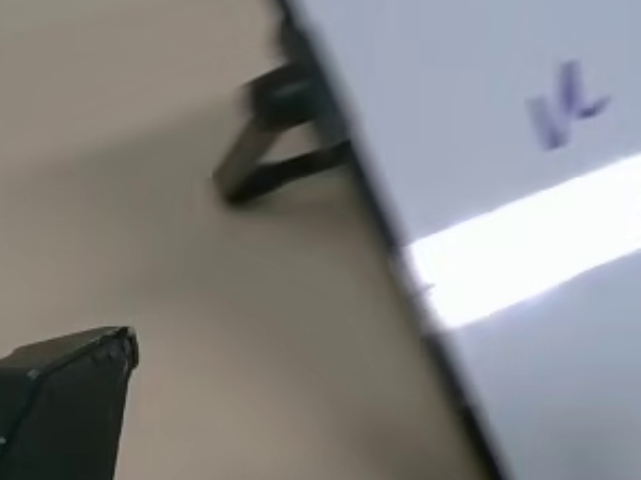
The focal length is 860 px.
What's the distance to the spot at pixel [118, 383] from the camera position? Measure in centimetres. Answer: 10.0 cm
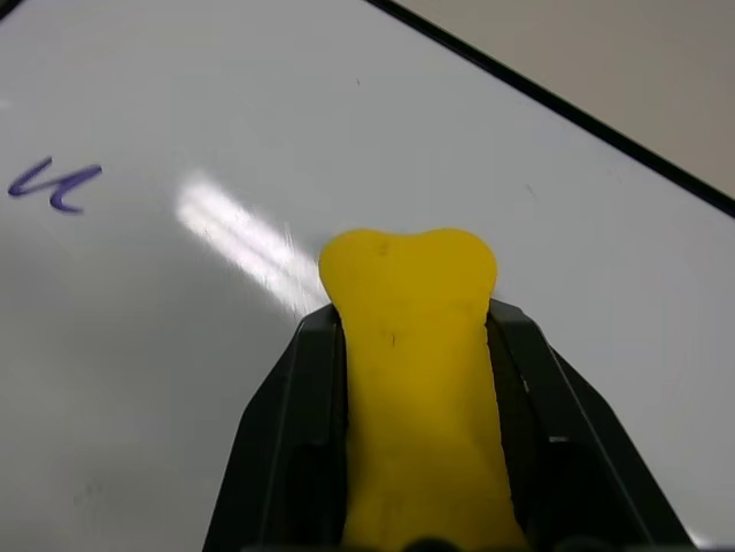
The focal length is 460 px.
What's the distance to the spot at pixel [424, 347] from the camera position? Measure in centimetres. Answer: 8.0 cm
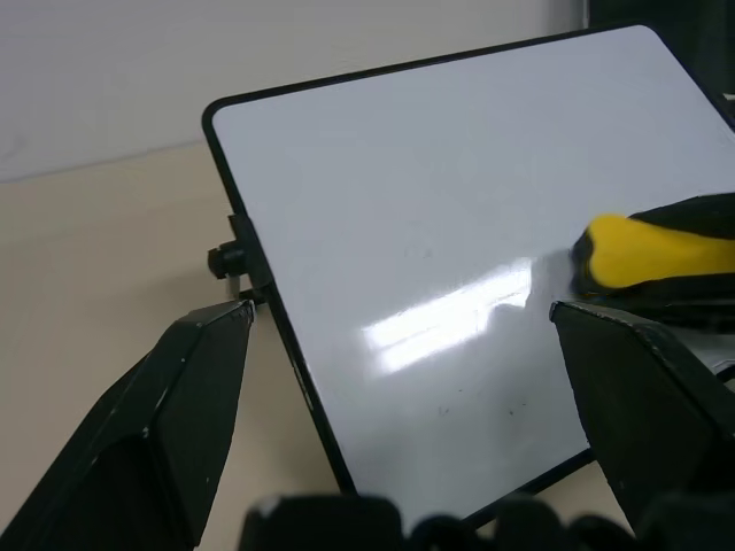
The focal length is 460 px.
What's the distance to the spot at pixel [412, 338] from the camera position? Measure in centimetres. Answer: 16.4 cm
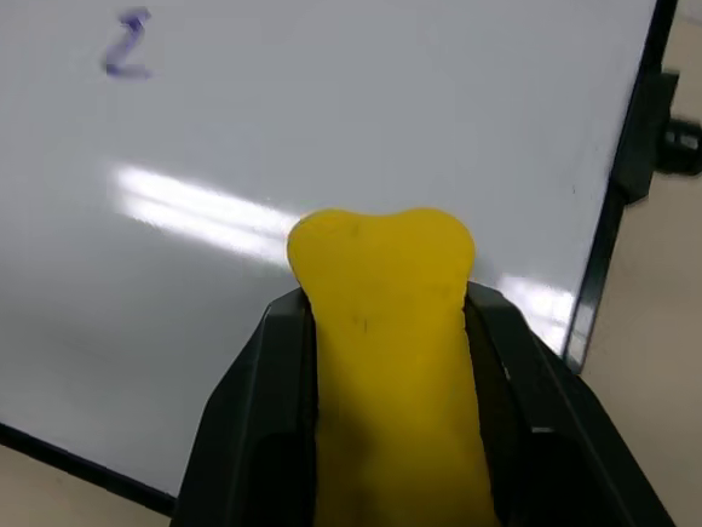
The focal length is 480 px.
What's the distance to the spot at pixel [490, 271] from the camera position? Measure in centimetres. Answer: 11.4 cm
